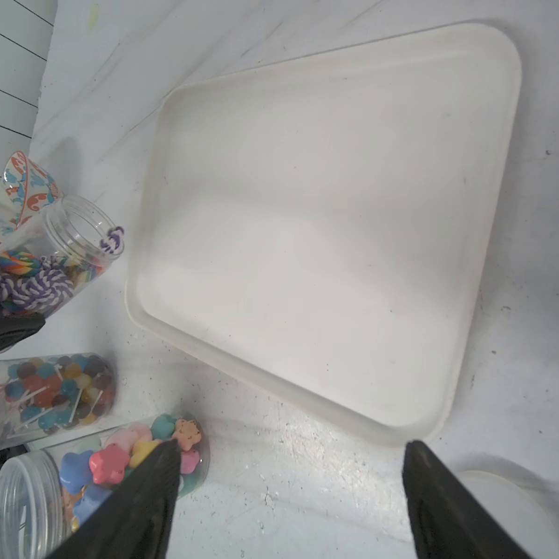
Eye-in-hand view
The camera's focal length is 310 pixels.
Tell me whether the white tray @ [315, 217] is above or below the gripper axis in the wrist view, and how far. [millimeters] Digits only. Positive means down.
-26

Determine the left-right offset of the white tray from the fingertips. [millimeters] Digits only. Use signs: + is right.
16

How far does the white tray lie from the point of view of this shot (millimeters)? Digits only.
219

